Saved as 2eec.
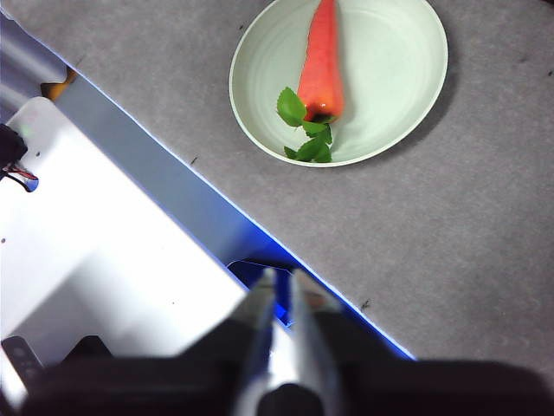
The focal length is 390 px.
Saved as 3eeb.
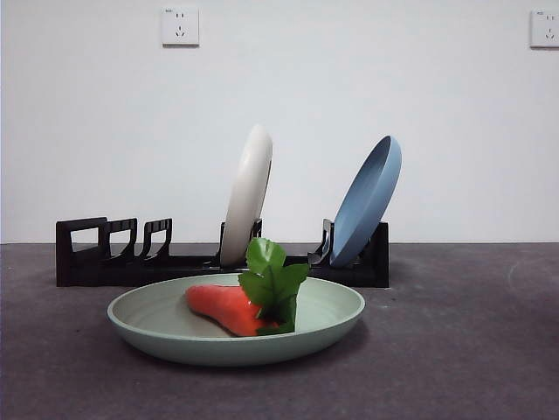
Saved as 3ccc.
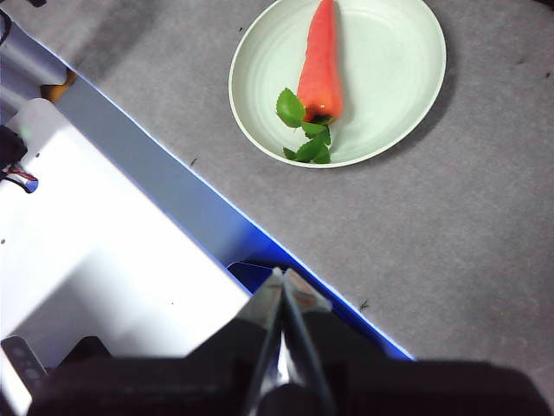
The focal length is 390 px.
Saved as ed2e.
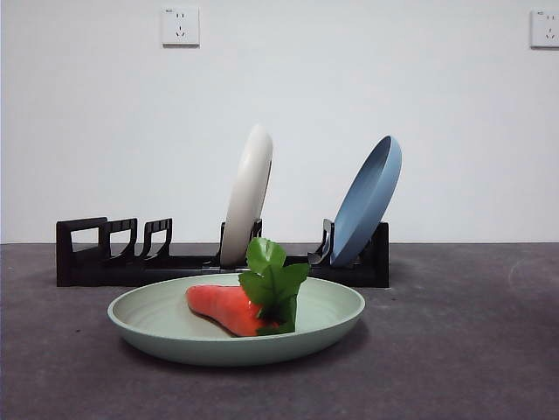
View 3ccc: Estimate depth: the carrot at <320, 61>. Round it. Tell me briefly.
Approximately 35 centimeters.
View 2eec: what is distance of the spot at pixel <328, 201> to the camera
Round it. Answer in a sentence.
I'd say 35 centimeters.
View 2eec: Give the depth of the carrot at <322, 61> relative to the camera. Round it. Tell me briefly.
Depth: 35 centimeters.
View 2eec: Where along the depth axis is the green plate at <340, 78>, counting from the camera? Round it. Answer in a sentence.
The depth is 36 centimeters.
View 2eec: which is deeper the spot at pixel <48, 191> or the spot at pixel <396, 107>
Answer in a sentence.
I think the spot at pixel <48, 191>.
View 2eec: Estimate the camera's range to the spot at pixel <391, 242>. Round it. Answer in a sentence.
The depth is 33 centimeters.
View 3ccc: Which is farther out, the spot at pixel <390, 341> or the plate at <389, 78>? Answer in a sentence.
The plate at <389, 78> sits farther back.
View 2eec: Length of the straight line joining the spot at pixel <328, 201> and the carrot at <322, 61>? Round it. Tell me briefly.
Approximately 13 centimeters.
